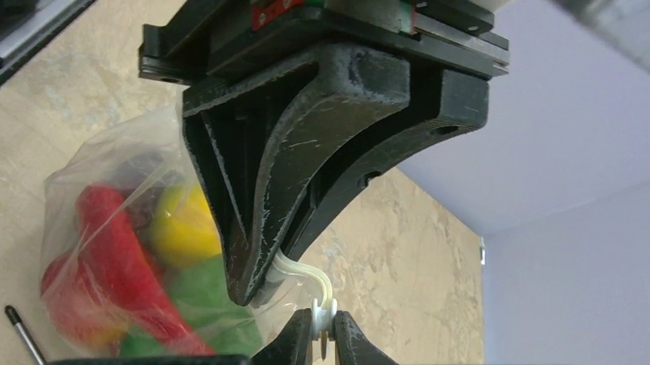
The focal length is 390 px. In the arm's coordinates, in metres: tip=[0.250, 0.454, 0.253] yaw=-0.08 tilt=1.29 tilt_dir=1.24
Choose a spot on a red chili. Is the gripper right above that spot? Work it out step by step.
Red chili: pixel (111, 250)
Spot straight below the gripper: (202, 350)
Error right in the picture ≈ -0.052 m
Error up in the picture ≈ 0.054 m
Picture right, in the arm's axes = (cos(yaw), sin(yaw)) = (cos(-0.08), sin(-0.08)) = (0.997, -0.080)
Picture up, in the arm's axes = (-sin(yaw), cos(yaw)) = (0.080, 0.997)
Move = error right × picture right + error up × picture up = -0.052 × (0.997, -0.080) + 0.054 × (0.080, 0.997) = (-0.048, 0.058) m
Target = tip + move = (0.250, 0.454) + (-0.048, 0.058) = (0.202, 0.512) m
Length of the move = √((-0.048)² + 0.058²) = 0.075 m
Lined up (within 0.02 m)? 0.075 ≥ 0.02, so no
